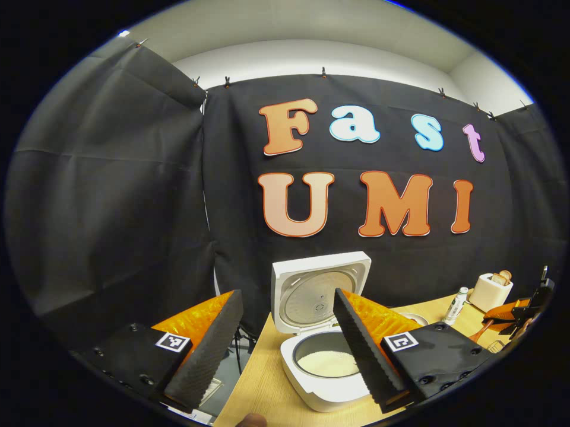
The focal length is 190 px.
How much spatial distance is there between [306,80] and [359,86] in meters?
0.273

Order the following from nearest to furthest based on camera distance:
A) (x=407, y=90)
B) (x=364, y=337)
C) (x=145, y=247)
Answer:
(x=364, y=337), (x=145, y=247), (x=407, y=90)

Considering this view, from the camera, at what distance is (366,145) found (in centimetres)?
70.7

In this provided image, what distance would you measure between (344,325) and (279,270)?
7.22 inches

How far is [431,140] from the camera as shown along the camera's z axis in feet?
2.069

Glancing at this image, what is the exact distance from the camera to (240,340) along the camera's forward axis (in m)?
0.947

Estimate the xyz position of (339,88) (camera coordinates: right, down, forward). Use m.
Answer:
(0.267, -0.693, 0.706)

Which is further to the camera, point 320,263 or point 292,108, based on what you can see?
point 292,108

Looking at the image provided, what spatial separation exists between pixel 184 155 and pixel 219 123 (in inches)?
11.24

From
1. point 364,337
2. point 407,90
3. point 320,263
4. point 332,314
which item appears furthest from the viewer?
point 407,90

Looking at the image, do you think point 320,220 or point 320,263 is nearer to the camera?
point 320,263

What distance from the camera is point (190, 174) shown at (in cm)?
73.9

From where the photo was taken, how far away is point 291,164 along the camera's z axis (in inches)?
30.51

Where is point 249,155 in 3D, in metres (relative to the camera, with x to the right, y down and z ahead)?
(-0.160, -0.298, 0.813)

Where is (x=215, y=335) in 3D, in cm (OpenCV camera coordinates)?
(-4.0, 8.1, 8.3)

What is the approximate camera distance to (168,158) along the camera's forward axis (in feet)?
2.004

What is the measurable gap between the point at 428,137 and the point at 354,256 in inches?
31.51

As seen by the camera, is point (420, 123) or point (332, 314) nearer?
point (332, 314)

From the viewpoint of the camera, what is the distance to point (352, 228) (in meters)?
0.737

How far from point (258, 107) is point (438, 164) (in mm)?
912

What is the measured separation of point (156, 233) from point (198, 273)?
29.2 cm

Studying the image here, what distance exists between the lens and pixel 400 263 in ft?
2.282

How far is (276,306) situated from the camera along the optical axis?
30.2 cm
